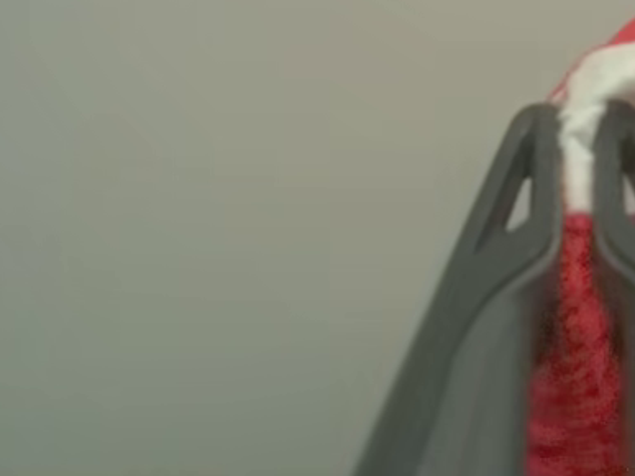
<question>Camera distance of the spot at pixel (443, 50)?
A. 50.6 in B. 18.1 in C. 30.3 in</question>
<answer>B. 18.1 in</answer>
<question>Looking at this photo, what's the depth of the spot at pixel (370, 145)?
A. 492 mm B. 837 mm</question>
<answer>A. 492 mm</answer>
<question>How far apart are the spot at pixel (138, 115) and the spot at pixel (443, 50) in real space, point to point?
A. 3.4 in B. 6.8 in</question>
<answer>B. 6.8 in</answer>
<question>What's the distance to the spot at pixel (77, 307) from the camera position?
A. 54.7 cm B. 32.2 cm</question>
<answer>A. 54.7 cm</answer>
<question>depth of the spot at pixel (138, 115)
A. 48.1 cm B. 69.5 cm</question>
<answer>A. 48.1 cm</answer>
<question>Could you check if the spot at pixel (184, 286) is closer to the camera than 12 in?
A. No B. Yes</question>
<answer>A. No</answer>
